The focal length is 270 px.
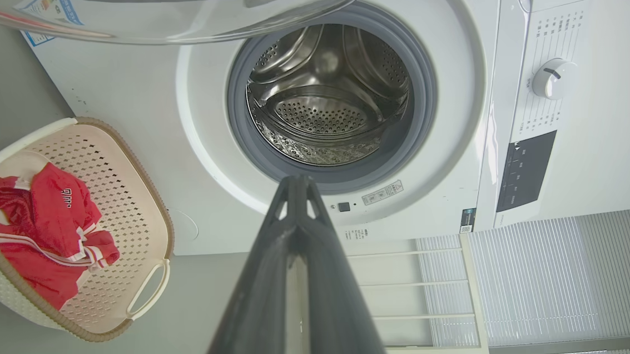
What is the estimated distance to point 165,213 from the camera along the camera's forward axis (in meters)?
0.520

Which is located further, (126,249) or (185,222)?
(185,222)

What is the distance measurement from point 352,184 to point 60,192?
506mm

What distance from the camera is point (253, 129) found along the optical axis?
511mm

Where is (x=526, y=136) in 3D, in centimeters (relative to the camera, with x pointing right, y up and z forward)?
(35.3, 6.8, 46.2)

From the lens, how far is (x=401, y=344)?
1763mm

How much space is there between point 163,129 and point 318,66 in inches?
19.03

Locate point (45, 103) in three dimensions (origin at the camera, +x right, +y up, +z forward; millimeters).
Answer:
(-479, 130, 441)

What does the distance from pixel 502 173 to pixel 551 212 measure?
20.1cm

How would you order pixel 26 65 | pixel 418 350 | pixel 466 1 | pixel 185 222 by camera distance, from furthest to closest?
pixel 418 350 → pixel 185 222 → pixel 26 65 → pixel 466 1

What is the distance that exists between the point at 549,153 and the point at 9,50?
0.938 metres

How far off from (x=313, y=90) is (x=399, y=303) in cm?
158.2

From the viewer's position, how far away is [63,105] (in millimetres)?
470

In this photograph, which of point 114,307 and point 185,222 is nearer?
point 114,307

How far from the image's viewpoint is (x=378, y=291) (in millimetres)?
1900

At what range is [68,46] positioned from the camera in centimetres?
39.8

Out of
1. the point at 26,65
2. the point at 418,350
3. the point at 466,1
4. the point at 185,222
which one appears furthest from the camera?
the point at 418,350

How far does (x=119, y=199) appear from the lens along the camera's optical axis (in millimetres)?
502

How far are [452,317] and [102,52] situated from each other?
2.100 m

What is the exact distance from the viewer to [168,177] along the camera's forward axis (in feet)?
1.786

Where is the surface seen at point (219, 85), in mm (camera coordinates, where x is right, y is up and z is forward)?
(-162, 154, 448)

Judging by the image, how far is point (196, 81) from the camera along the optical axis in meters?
0.443
